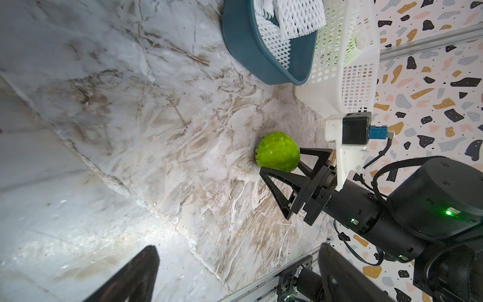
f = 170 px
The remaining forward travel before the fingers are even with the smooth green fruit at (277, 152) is 0.175 m.
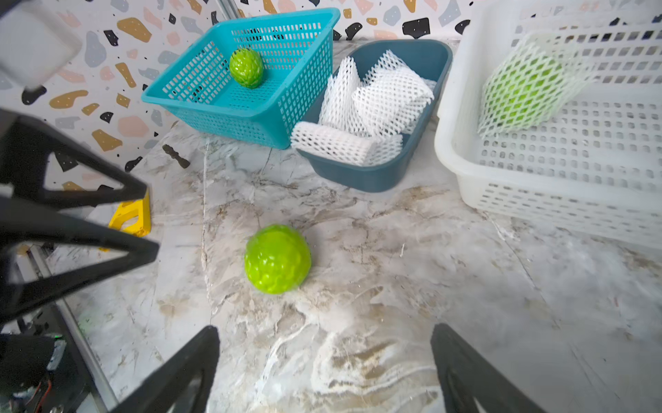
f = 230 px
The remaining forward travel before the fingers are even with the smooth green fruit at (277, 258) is 0.128 m.
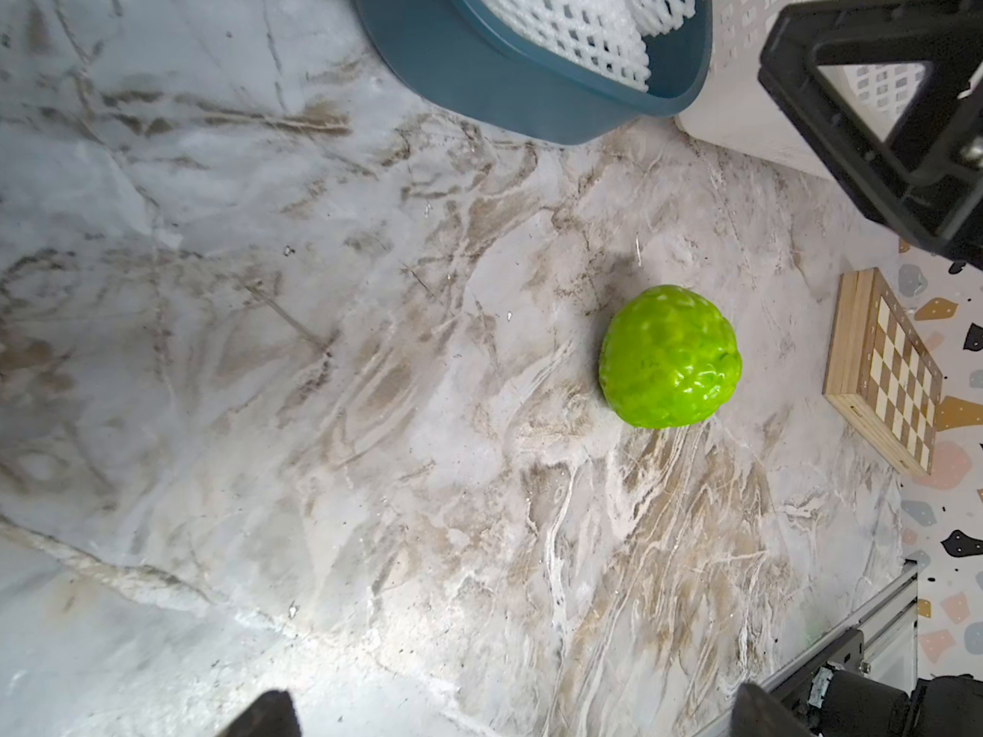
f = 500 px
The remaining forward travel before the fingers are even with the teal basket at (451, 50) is 0.158 m.
